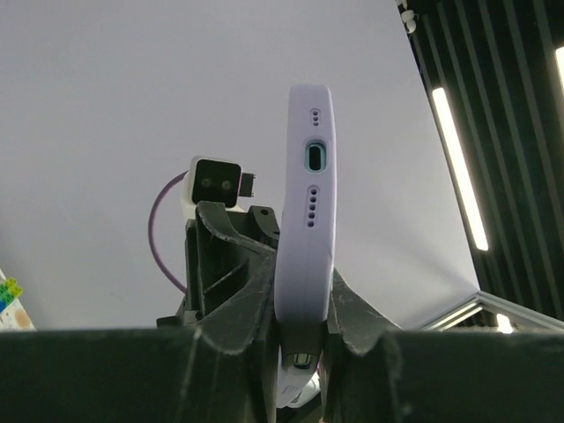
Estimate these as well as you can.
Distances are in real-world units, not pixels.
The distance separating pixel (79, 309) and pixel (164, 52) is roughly 531mm.
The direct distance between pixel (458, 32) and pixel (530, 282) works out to 1709mm.
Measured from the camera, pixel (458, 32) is 2231mm away.
